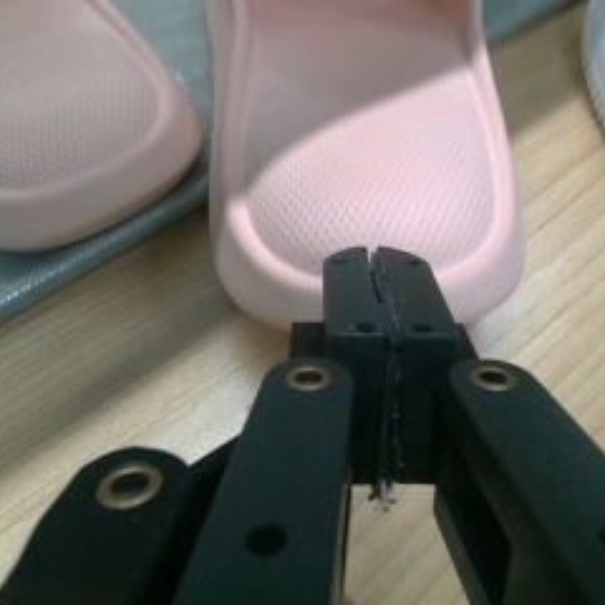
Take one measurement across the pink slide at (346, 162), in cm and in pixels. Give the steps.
Actual size ≈ 8.3 cm
Opposite edges: (212, 164), (507, 160)
Size in the image = sqrt((507 - 212)^2 + (164 - 160)^2) = 295 px
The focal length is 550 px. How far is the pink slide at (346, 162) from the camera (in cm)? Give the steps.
Depth = focal length * actual size / size in the image = 550 * 8.3 / 295 = 15.5 cm
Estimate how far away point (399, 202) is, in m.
0.144
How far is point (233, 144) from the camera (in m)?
0.153
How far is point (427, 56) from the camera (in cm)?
17.3
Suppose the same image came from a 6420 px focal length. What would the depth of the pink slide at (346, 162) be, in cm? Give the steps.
Depth = focal length * actual size / size in the image = 6420 * 8.3 / 295 = 180.6 cm
